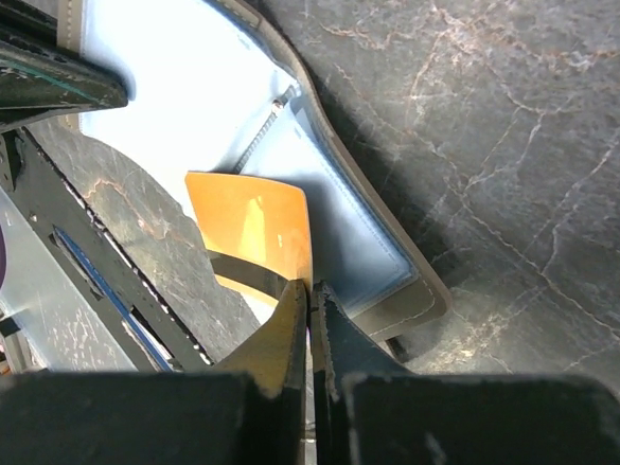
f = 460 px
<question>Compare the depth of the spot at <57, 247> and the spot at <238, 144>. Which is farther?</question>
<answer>the spot at <57, 247></answer>
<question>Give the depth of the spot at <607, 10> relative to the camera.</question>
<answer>8.4 centimetres</answer>
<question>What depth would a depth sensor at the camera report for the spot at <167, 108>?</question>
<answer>17.4 centimetres</answer>
